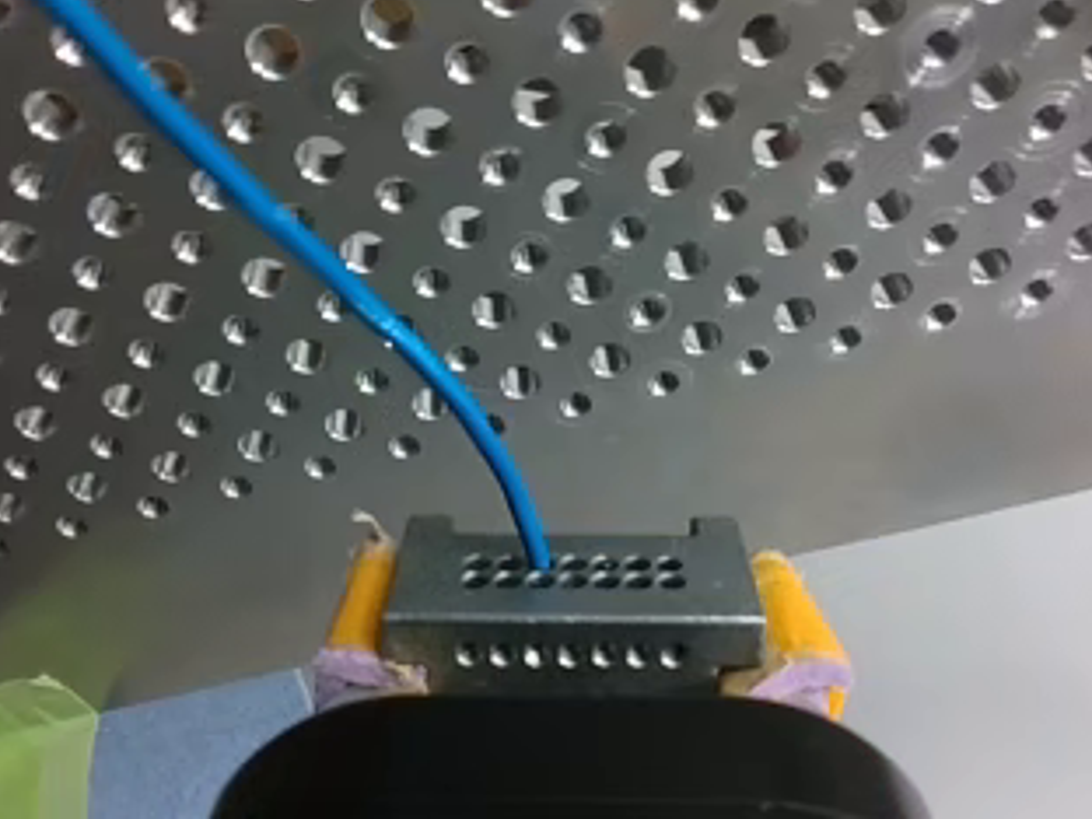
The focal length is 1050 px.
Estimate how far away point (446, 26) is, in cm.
17.5
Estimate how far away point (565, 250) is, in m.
0.21
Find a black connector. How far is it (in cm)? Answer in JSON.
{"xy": [568, 628], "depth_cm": 11.1}
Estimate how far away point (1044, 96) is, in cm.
19.3
